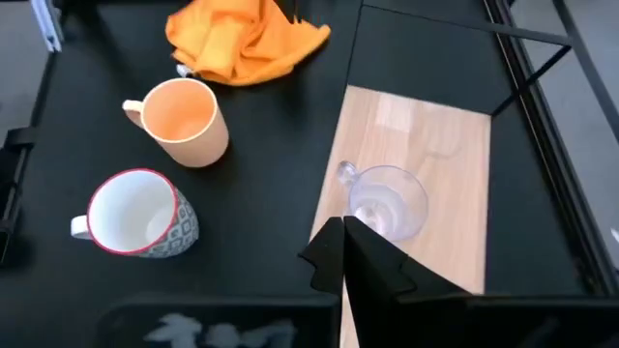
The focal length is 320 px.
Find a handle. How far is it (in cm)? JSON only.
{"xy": [80, 232], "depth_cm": 30.2}
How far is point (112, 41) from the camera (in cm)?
50.5
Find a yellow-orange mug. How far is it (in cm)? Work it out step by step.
Location: (177, 114)
Opposite edges: (160, 84), (200, 166)
Span in pixels = √((200 - 160)² + (166 - 84)²) = 91 px
Physical span ≈ 10.8 cm
Distance from the camera = focal length · physical span / span in pixels = 320 · 10.8 / 91 = 38.0 cm
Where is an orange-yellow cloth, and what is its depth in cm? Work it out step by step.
Location: (235, 39)
Opposite edges: (171, 42), (322, 42)
Span in pixels = 322 - 171 = 151 px
Physical span ≈ 23.9 cm
Distance from the camera = focal length · physical span / span in pixels = 320 · 23.9 / 151 = 50.6 cm
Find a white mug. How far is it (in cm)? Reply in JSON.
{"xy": [138, 204], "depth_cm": 34.7}
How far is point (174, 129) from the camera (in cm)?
41.2
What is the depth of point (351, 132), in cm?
40.7
